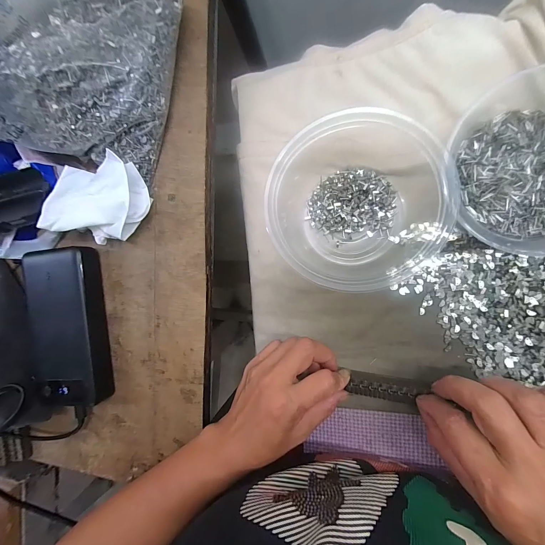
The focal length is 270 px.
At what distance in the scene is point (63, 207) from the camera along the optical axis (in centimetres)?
23.6

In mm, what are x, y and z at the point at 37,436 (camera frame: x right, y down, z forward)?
(-267, 187, 310)

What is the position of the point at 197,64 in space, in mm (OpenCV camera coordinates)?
(-69, -193, 252)

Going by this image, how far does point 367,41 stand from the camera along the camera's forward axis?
256 mm

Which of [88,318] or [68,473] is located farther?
[68,473]

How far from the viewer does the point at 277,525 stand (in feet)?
0.556

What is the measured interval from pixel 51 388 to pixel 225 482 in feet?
0.656

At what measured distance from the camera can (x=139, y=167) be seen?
25.2cm

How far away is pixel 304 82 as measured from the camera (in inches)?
10.62

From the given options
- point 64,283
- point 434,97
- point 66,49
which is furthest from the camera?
point 64,283

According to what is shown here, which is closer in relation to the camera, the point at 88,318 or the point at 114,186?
the point at 114,186

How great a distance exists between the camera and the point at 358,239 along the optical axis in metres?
0.253

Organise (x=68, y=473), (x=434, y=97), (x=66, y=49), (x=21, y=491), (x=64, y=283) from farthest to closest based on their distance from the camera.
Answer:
1. (x=68, y=473)
2. (x=21, y=491)
3. (x=64, y=283)
4. (x=434, y=97)
5. (x=66, y=49)

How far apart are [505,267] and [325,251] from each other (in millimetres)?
145

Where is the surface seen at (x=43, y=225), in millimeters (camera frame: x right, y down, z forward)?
(-197, -40, 234)

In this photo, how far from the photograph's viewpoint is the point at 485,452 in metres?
0.165

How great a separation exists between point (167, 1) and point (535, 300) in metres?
0.374

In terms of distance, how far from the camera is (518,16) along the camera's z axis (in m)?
0.229

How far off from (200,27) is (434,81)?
0.707 ft

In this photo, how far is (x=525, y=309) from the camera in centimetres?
21.4

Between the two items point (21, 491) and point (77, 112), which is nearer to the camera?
point (77, 112)

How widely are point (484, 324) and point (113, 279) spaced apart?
34.4 centimetres

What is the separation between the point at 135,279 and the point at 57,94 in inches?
6.37
